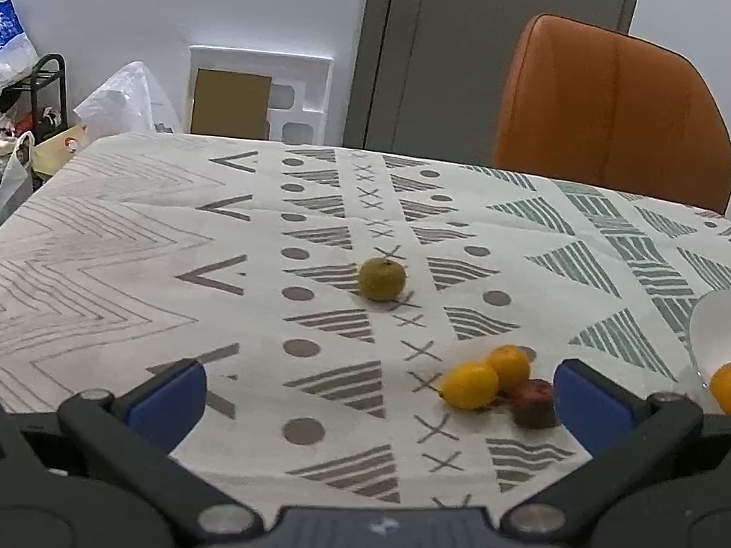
Q1. If y coordinates were measured upward from the bottom edge of the photo, which of the dark red fruit seen at (533, 402) or the brownish-green fruit seen at (382, 279) would have the smaller y?
A1. the dark red fruit

Q2. A tray lid slides in from the camera's right side. Which is hidden first: the dark red fruit seen at (533, 402) or the brownish-green fruit seen at (382, 279)?
A2. the dark red fruit

Q3. With y pointing up, when moving the mouse from the dark red fruit seen at (533, 402) to the brownish-green fruit seen at (382, 279), is the vertical offset negative or positive?
A3. positive

Q4. With zero at the image's left edge, would a horizontal ruler reading at the brownish-green fruit seen at (382, 279) exceed one at the dark red fruit seen at (533, 402)?
A4. no

